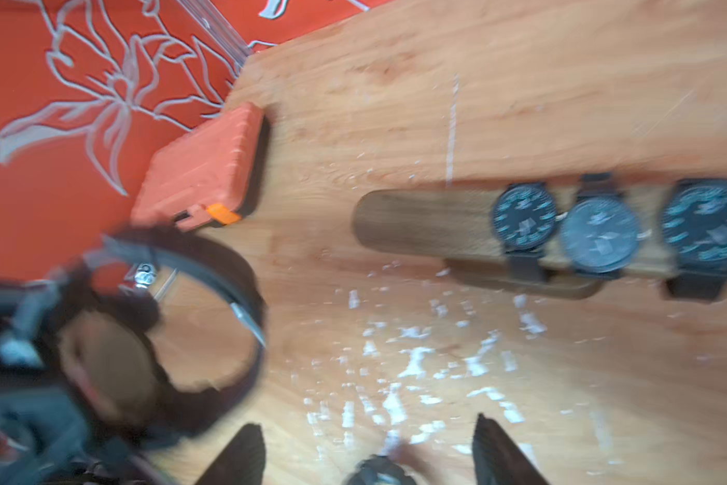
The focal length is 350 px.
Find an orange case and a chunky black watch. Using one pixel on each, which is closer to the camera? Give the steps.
Orange case: pixel (200, 185), depth ≈ 53.9 cm
Chunky black watch: pixel (711, 216), depth ≈ 17.3 cm
Compare the depths: 17.3 < 53.9
Closer: chunky black watch
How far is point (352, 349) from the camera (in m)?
0.355
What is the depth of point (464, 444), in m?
0.270
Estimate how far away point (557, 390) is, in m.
0.254
